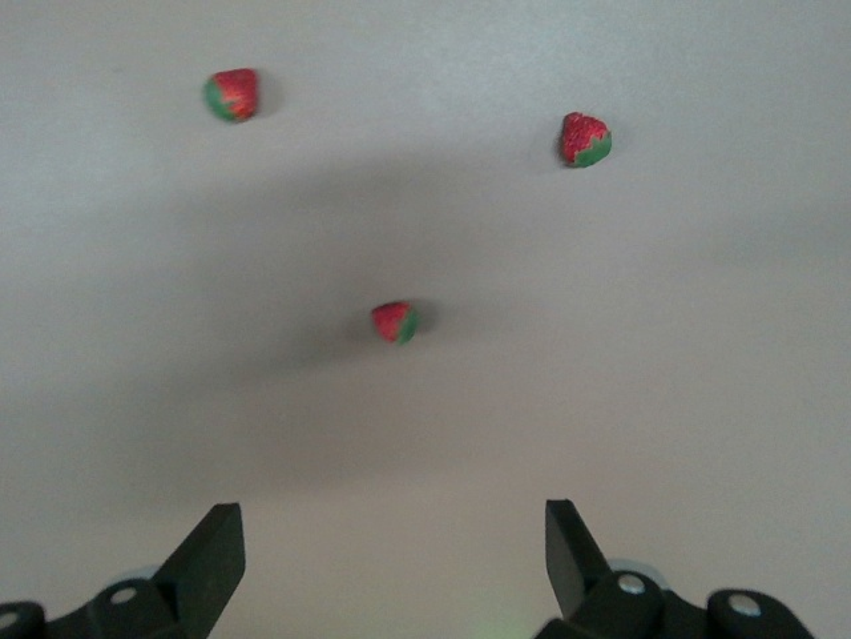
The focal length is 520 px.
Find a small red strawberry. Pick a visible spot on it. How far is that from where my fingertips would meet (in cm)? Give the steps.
Where the fingertips would meet: at (394, 509), depth ≈ 16.4 cm
Small red strawberry: at (587, 136), depth ≈ 33.2 cm
Forward = object depth - fingertip depth = 33.2 - 16.4 = 16.8 cm
Right of the fingertips ≈ 11.3 cm
Down from the fingertips ≈ -18.0 cm
Total distance = √(forward² + right² + down²) = √(16.8² + 11.3² + (-18.0)²) = 27.1 cm
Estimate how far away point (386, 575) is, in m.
0.510
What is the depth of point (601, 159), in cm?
34.5
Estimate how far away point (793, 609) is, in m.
0.517
